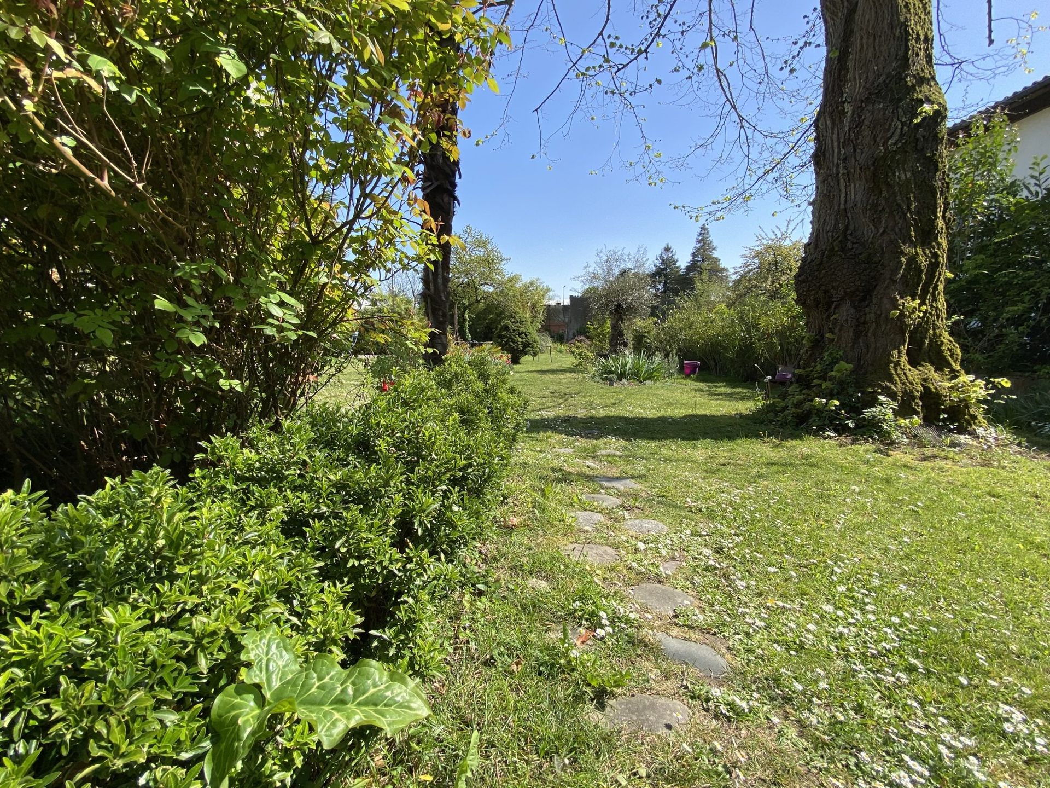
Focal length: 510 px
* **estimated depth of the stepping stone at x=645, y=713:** 2.12 meters
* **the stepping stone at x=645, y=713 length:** 0.35 meters
